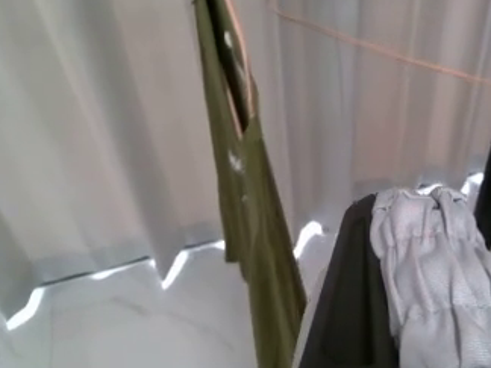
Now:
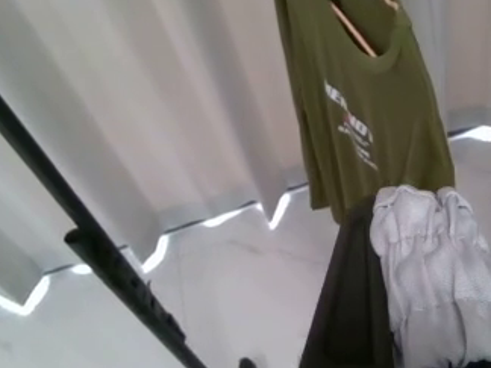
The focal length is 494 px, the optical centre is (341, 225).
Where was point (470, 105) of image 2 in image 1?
[376, 178]
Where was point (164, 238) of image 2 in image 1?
[38, 291]
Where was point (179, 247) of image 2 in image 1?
[55, 302]
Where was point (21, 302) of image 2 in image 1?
out of view
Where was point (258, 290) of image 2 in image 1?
[140, 355]
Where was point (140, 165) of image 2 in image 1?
[18, 211]
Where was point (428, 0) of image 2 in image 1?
[339, 78]
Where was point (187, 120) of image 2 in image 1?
[78, 167]
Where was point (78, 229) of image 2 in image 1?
out of view
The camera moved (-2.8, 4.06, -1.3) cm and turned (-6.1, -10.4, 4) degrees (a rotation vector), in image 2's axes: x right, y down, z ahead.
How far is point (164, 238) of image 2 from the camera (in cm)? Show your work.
Same point in image 1: (38, 291)
Lens distortion: small
Without the rotation = (38, 291) rotated by (6.1, 10.4, -4) degrees = (155, 251)
Parallax in y = 251 - 238 = 13 px
Pixels from centre = 251 - 225 = 26 px
Depth = (focal length × move down - pixels from centre × move ahead) / parallax = (494 × 4.06 - 26 × (-1.3)) / 13 = (2005.64 - (-33.8)) / 13 = 2039.44 / 13 = 156.9 cm
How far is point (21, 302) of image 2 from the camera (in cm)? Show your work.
Same point in image 1: out of view, so can't triangulate
Depth ≈ 145.5 cm
